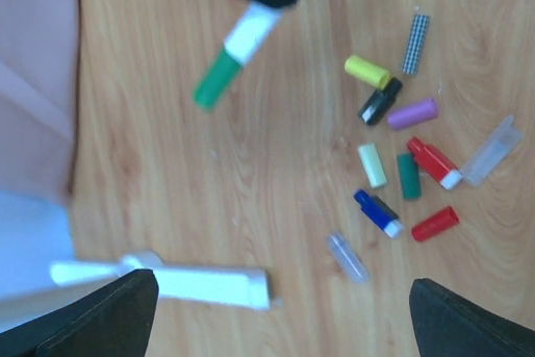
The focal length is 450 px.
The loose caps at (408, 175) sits 7.0 in from the gripper's fingertips.
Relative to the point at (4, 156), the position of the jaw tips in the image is lower.
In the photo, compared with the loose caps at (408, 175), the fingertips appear lower.
